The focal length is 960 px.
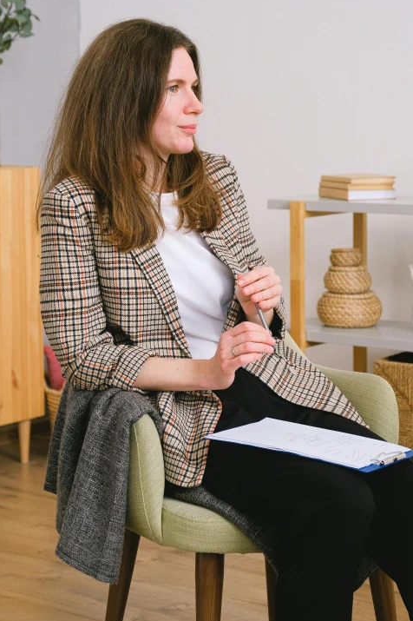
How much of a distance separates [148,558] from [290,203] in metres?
1.06

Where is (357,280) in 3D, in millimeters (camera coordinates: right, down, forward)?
(436, -88, 2783)

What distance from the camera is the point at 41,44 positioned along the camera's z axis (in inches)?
140

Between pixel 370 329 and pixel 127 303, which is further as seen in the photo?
pixel 370 329

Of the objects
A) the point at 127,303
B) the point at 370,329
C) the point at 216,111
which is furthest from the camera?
the point at 216,111

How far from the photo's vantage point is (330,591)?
4.65 feet

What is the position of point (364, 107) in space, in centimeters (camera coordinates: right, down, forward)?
(50, -64, 300)

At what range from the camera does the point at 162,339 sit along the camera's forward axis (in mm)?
1688

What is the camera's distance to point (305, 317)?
3145 millimetres

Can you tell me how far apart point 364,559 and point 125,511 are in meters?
0.40

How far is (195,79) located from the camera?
1753 millimetres

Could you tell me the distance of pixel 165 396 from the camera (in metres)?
1.62

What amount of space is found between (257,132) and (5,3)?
93 cm

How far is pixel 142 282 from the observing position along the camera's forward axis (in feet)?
5.44

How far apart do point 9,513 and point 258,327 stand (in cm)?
152

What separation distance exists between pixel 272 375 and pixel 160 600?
75cm

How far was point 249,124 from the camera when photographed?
3.25 meters

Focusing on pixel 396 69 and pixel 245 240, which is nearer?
pixel 245 240

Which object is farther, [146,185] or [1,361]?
[1,361]

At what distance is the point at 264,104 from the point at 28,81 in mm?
956

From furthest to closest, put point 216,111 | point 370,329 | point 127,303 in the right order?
1. point 216,111
2. point 370,329
3. point 127,303

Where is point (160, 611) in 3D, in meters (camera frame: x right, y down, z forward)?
(-0.10, 0.67, 2.15)

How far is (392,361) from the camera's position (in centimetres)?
274
